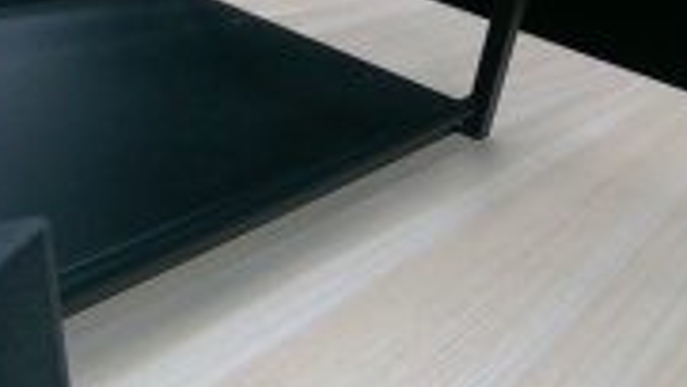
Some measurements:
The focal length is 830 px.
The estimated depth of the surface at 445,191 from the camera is 305mm.
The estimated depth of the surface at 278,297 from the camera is 231mm.
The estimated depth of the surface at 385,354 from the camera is 216mm.
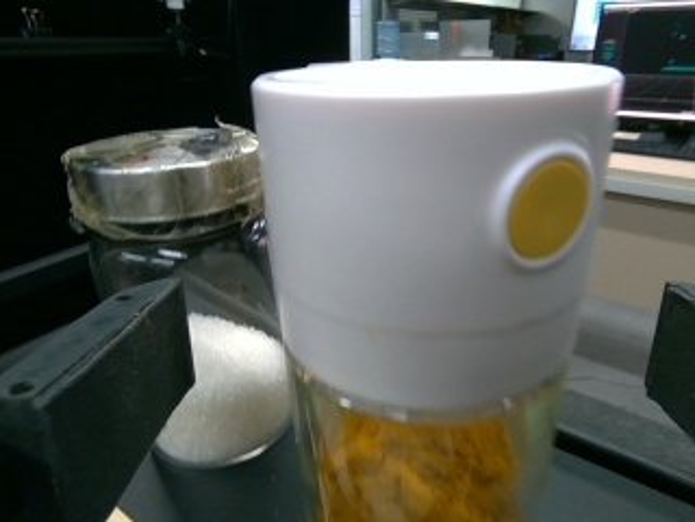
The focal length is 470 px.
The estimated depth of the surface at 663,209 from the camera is 1261mm.
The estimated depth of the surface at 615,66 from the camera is 1660mm.
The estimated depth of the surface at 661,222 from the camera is 1278mm.
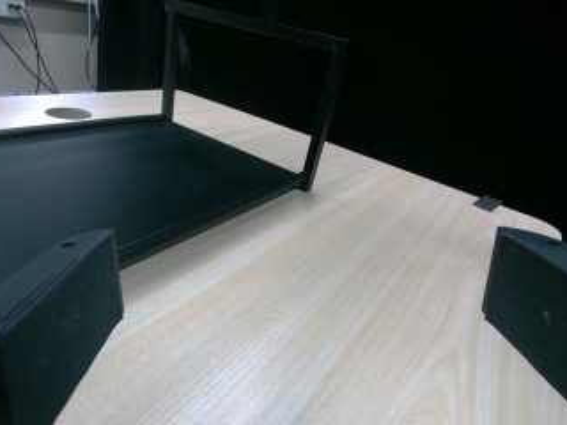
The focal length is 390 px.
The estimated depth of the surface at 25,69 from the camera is 1471mm.
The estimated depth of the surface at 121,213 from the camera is 242mm.
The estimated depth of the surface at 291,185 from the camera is 339mm.
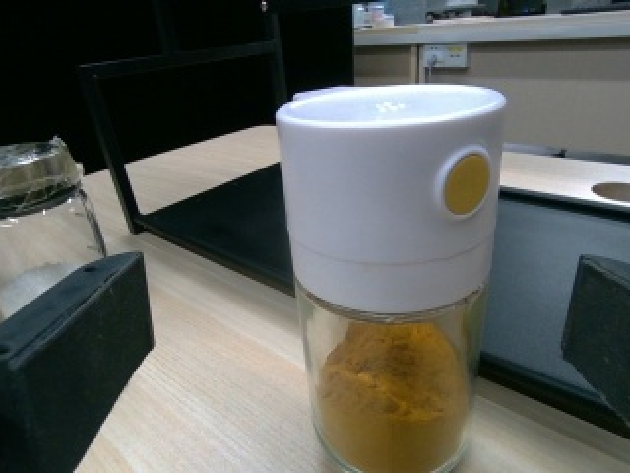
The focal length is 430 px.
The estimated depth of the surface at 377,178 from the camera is 101mm.
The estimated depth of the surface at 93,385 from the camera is 71mm.
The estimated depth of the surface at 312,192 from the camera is 110mm.
